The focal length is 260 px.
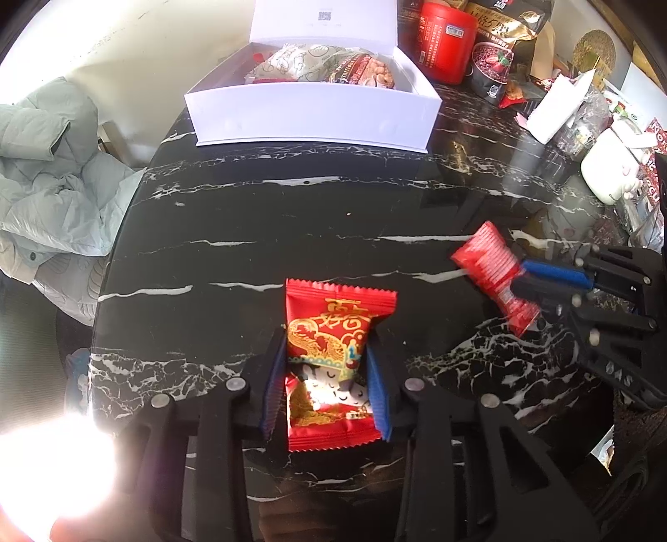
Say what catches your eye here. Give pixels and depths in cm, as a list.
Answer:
- red candy packet (334, 367): 10.1 cm
- black marble desk (292, 217): 17.1 cm

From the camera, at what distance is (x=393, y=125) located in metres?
0.193

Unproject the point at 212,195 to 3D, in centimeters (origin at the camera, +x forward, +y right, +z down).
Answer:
(18.1, -8.8, -5.5)

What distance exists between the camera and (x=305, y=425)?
0.100 m

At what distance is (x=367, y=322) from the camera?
0.358 ft

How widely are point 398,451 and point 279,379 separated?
0.077m

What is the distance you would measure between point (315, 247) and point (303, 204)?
37 mm

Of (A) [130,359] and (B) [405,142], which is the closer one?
(A) [130,359]

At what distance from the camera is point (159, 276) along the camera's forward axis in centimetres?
14.7

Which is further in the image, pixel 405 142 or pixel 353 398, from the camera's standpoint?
pixel 405 142

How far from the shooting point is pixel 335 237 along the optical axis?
16.5 cm

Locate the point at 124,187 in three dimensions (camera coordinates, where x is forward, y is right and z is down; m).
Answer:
(0.469, -0.502, -0.198)

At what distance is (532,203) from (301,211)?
0.235 m

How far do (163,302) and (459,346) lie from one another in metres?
0.185

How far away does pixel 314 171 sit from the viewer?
0.636 ft

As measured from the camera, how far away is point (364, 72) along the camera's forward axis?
0.208 metres

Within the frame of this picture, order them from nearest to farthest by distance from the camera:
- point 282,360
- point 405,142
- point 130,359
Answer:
point 282,360, point 130,359, point 405,142

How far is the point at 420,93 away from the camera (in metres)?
0.207
